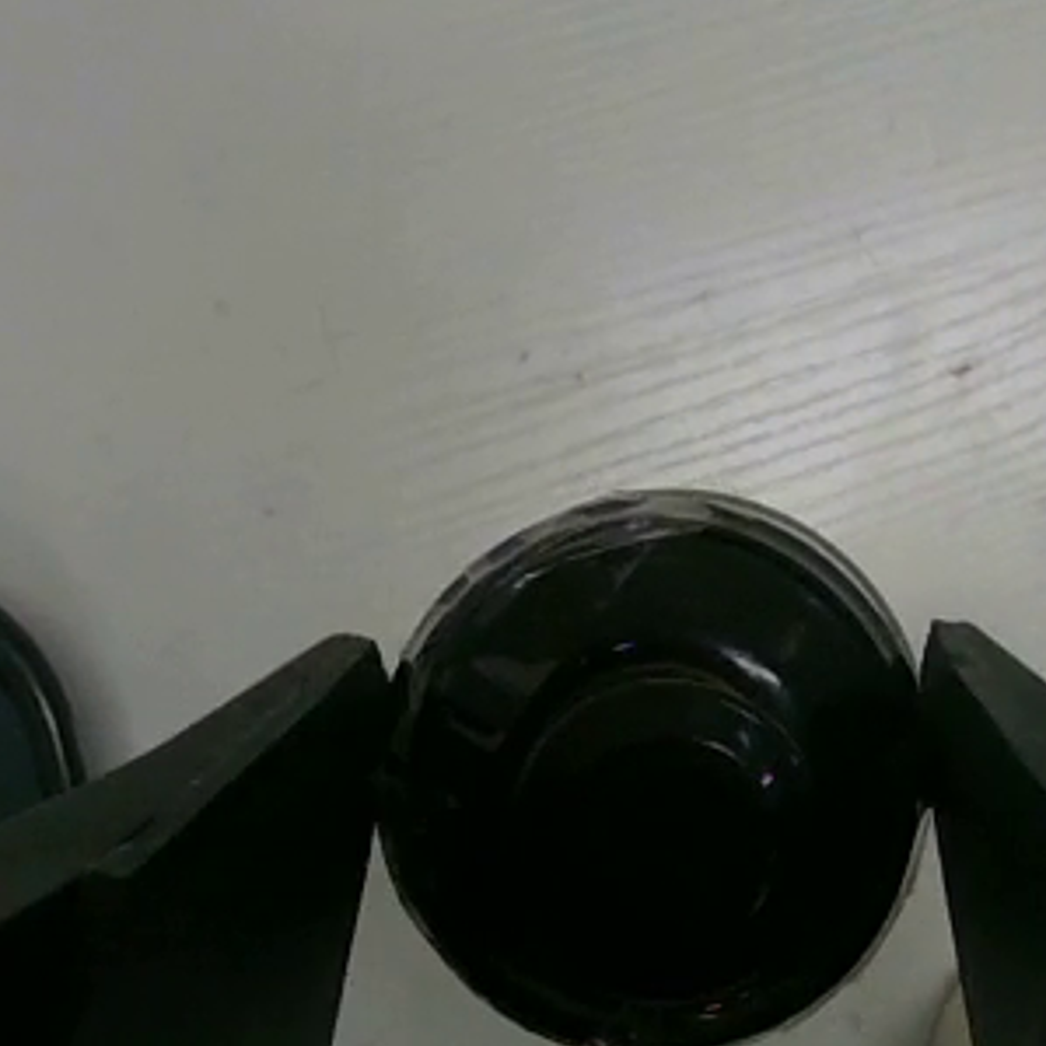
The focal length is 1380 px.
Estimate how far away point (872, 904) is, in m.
0.134
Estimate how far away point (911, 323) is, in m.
0.252
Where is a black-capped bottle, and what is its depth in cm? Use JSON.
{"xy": [652, 841], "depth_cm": 12.6}
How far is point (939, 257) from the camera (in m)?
0.253
